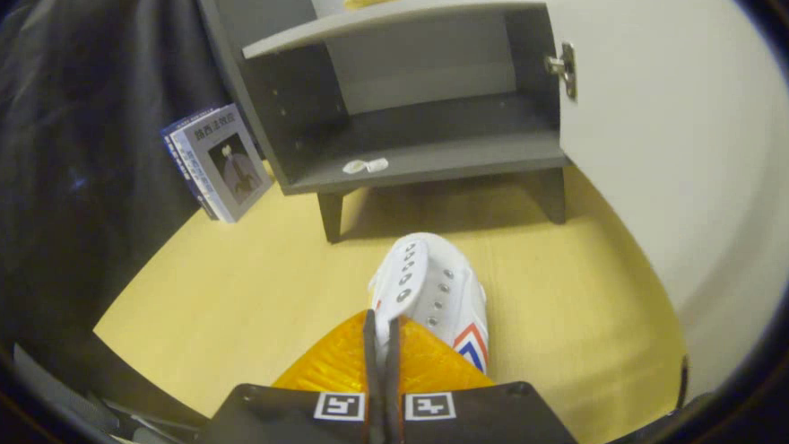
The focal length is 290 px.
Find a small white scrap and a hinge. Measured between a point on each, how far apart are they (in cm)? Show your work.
Small white scrap: at (361, 165), depth ≈ 35.4 cm
Hinge: at (564, 69), depth ≈ 21.3 cm
Offset in the image plane ≈ 21.8 cm
Depth offset = 35.4 − 21.3 = 14.1 cm
Straight-line distance = √(offset in the image plane² + depth offset²) = √(21.8² + 14.1²) = 26.0 cm
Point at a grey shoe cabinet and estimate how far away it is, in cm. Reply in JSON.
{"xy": [422, 161], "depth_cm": 32.3}
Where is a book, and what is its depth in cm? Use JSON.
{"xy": [218, 161], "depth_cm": 54.1}
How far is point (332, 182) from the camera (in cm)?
33.3
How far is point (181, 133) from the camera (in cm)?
45.0
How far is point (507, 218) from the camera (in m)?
0.373
